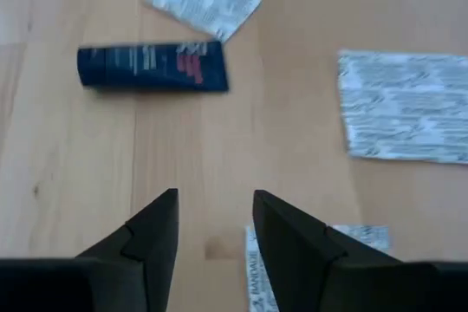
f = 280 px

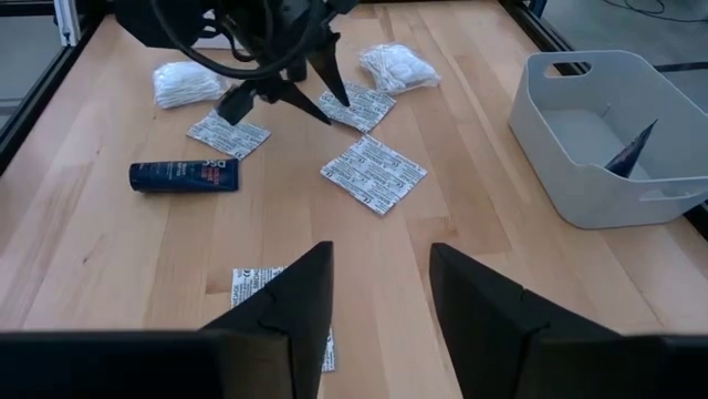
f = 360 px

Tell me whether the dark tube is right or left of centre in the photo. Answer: left
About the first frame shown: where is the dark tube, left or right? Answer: left
